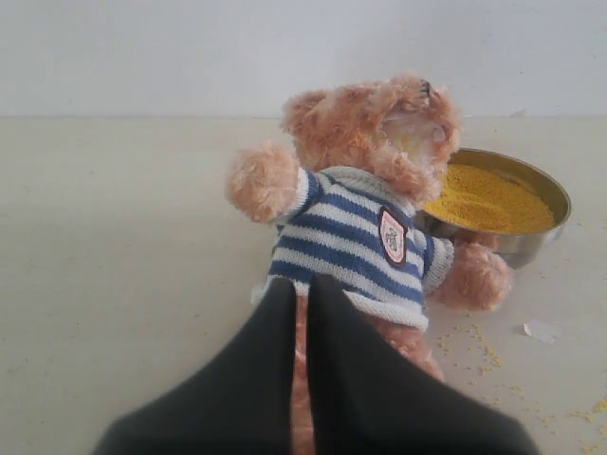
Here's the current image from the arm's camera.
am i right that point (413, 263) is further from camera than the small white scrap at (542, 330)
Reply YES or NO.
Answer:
NO
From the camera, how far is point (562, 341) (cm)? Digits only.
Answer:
35.0
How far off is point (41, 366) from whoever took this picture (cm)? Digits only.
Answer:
32.5
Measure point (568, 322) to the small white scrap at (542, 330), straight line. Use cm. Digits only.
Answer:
2.5
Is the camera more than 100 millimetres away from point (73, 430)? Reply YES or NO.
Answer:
YES
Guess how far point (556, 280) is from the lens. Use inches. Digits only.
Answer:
16.0
